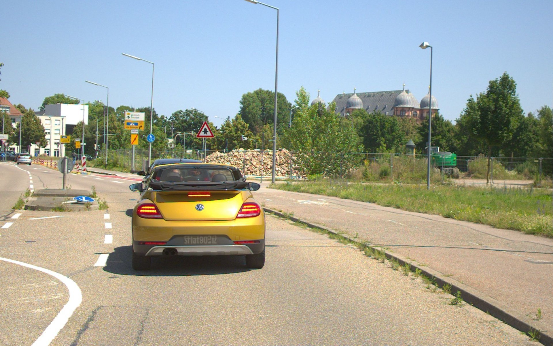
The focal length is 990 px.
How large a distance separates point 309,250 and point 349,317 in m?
6.71

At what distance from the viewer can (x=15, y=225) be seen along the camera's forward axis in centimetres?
2065

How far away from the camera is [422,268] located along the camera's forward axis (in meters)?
13.2

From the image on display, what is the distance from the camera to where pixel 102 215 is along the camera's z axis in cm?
2398

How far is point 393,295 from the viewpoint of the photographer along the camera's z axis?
36.6 feet

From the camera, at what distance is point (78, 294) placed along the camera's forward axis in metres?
11.1

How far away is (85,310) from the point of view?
9.98 m

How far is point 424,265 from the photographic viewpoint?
45.1 feet

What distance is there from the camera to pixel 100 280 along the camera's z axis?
1252cm

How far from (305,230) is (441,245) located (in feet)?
14.4

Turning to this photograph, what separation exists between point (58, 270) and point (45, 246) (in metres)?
3.14

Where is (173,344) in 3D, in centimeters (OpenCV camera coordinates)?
(-86, 147, 831)

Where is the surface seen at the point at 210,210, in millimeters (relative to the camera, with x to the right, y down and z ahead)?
(-804, 499, 12273)

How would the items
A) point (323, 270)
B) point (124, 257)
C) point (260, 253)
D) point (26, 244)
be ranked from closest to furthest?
point (260, 253), point (323, 270), point (124, 257), point (26, 244)

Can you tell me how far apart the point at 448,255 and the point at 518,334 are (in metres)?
6.42

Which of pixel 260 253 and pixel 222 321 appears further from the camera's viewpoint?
pixel 260 253

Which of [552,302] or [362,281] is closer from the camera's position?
[552,302]

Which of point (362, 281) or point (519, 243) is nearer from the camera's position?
point (362, 281)

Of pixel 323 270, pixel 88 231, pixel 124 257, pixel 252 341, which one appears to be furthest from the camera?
pixel 88 231

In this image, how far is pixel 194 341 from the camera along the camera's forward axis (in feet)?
27.3

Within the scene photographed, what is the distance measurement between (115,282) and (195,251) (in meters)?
1.09

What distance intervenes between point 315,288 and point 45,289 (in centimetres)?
318

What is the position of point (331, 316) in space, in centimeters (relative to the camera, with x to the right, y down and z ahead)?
(55, 142, 960)
